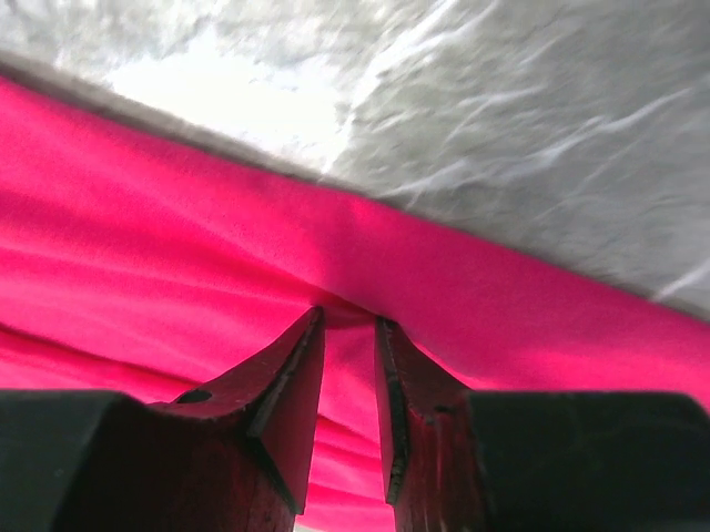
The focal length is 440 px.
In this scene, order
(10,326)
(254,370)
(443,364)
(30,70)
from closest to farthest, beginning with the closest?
(254,370), (30,70), (443,364), (10,326)

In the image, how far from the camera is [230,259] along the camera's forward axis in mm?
143

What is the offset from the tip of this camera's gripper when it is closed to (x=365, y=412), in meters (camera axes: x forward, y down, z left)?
(0.023, 0.040, -0.006)

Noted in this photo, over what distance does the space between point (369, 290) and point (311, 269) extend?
0.065 ft

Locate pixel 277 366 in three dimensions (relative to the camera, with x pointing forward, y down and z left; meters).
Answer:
(0.094, 0.022, 0.018)

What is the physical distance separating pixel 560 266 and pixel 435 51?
7.2 centimetres

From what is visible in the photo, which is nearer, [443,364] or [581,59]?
[581,59]

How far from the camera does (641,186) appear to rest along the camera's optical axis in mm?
112

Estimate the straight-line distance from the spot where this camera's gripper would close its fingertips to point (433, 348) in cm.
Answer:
3.2

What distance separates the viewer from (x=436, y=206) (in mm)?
124

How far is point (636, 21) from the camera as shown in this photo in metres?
0.091

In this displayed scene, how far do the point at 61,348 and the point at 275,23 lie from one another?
171mm

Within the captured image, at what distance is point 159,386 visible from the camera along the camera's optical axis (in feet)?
0.622

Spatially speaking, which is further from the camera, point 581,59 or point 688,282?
point 688,282

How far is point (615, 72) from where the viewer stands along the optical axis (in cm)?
9.7

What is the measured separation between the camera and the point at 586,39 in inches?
3.73

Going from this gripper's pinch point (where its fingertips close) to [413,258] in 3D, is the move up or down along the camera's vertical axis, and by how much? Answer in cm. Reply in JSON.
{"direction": "up", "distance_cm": 2.0}

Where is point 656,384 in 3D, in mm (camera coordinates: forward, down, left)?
(145, 40, -98)

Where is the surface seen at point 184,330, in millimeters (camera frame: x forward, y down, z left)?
(167, 26, 69)

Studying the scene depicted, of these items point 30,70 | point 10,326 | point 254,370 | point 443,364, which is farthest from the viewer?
point 10,326

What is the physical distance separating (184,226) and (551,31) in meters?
0.114

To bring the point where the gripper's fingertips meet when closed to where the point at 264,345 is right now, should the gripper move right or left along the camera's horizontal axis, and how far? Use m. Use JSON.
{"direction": "left", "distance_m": 0.032}

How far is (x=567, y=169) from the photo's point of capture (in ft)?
0.368

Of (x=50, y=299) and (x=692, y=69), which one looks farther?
(x=50, y=299)

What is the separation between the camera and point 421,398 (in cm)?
7.5
